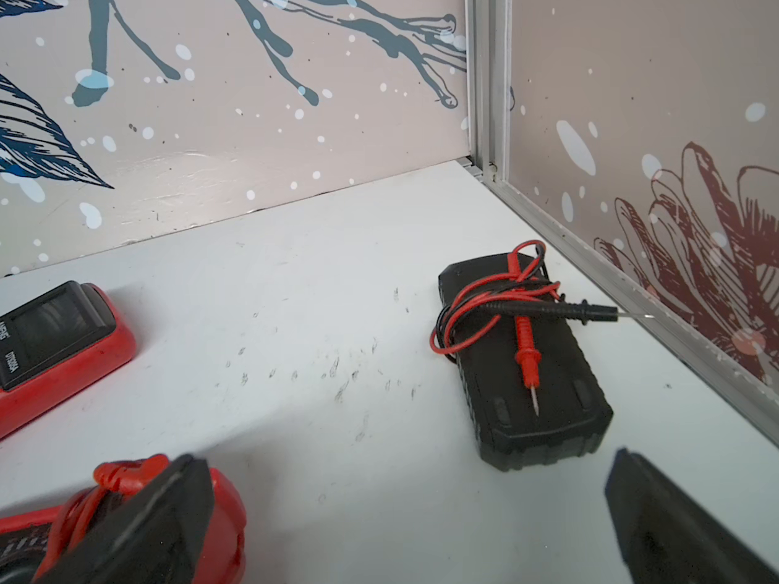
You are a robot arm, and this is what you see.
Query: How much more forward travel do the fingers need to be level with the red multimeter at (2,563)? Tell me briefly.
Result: 0.021 meters forward.
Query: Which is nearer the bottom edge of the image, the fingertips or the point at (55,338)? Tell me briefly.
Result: The fingertips are closer to the bottom edge than the point at (55,338).
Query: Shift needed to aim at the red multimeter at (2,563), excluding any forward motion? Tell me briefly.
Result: Shift 0.146 meters left and 0.077 meters down.
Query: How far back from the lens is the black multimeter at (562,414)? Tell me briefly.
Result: 0.196 meters from the camera.
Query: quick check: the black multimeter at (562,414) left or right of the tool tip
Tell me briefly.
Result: Hmm, right.
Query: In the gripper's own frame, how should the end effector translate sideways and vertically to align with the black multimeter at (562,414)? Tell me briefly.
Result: It's 0.073 meters right and 0.070 meters down.
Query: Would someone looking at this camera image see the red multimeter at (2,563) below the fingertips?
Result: Yes.
